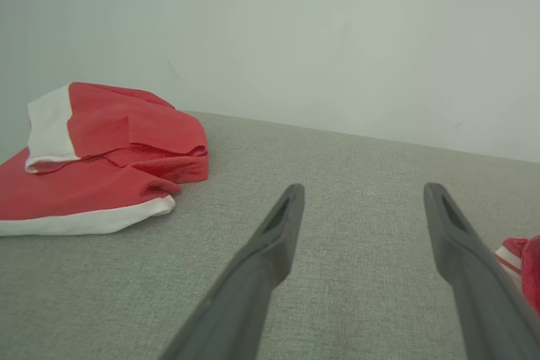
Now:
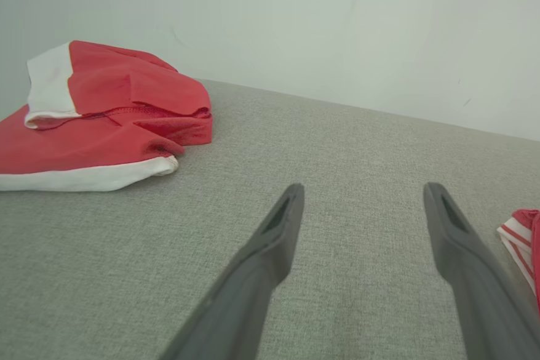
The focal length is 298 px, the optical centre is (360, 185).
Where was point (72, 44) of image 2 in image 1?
[71, 86]
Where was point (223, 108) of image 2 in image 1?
[219, 143]
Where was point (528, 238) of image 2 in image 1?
[518, 266]
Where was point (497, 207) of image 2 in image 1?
[489, 234]
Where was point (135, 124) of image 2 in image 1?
[133, 166]
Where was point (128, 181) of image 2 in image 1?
[127, 224]
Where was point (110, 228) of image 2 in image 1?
[108, 271]
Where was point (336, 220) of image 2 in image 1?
[330, 255]
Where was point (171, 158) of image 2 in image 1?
[169, 198]
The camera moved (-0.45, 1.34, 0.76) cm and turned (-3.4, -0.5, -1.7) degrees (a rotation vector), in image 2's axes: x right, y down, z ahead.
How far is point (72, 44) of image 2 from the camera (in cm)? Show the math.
In image 1: (71, 86)
Lens distortion: too large to triangulate
Estimated depth ≈ 29.0 cm
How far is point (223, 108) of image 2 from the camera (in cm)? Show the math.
In image 1: (219, 143)
Lens distortion: small
Corrected for the turn = (219, 143) rotated by (3.4, 0.5, 1.7) degrees = (222, 121)
Parallax in y = 121 − 108 = 13 px
Pixels from centre = 121 − 185 = -64 px
Depth = (focal length × move down − pixels from centre × move ahead) / parallax = (298 × 1.34 − (-64) × 0.76) / 13 = (399.32 − (-48.64)) / 13 = 447.96 / 13 = 34.5 cm
